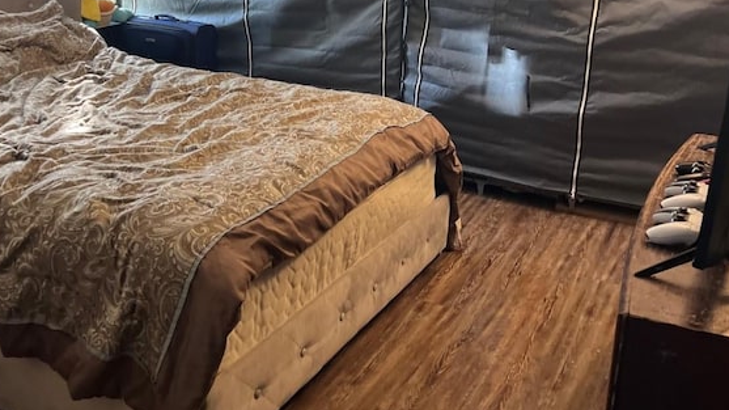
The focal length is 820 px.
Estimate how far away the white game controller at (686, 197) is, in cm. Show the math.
Opposite edges: (661, 200), (705, 201)
Physical size ≈ 10.9 cm
Size in the image = √((705 - 661)² + (201 - 200)²) = 44 px
Distance = focal length · physical size / size in the image = 820 · 10.9 / 44 = 203.1 cm
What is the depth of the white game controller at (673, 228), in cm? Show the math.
Opposite edges: (646, 229), (700, 229)
Physical size ≈ 12.0 cm
Size in the image = 700 - 646 = 54 px
Distance = focal length · physical size / size in the image = 820 · 12.0 / 54 = 182.2 cm
